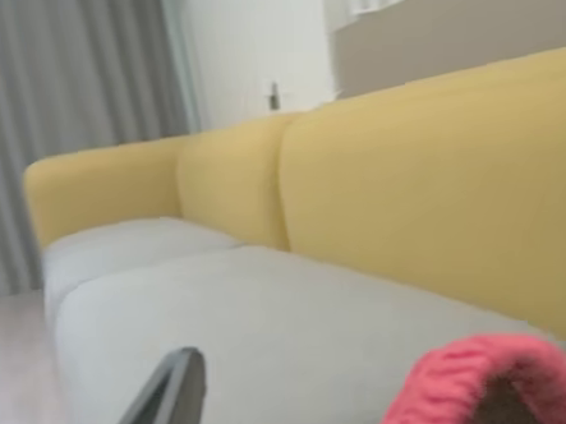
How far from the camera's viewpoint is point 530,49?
47.40 inches

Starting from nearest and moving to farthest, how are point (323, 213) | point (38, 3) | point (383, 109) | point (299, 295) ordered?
1. point (299, 295)
2. point (383, 109)
3. point (323, 213)
4. point (38, 3)

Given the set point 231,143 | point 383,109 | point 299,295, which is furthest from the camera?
point 231,143

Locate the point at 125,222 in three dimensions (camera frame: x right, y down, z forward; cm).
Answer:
(-64.6, 5.2, 266.2)

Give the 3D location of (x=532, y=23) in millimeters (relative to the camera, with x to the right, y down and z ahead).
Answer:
(464, -348, 1198)

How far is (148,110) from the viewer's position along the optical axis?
374.1 centimetres

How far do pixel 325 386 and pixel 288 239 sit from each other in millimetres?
1077

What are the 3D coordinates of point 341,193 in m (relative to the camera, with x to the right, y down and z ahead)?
(0.127, -0.037, 1.355)

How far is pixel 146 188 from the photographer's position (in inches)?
109.89

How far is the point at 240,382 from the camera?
688 mm

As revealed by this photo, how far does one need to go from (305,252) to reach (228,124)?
158.5 cm

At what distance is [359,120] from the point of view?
4.180 feet

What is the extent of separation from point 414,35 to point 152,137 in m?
2.43

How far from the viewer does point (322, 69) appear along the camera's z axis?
6.673ft

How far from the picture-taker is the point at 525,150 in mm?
821

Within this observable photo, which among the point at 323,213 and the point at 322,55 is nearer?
the point at 323,213

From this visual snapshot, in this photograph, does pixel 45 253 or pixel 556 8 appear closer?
pixel 556 8

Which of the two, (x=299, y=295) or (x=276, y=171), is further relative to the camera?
(x=276, y=171)

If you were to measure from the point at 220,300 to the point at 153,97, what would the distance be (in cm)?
286.9

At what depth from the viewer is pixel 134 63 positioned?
3.71 metres

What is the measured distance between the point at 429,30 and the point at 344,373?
1.05 metres

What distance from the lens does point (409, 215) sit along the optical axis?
110.8 centimetres

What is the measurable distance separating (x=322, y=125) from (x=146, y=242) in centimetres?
75.1
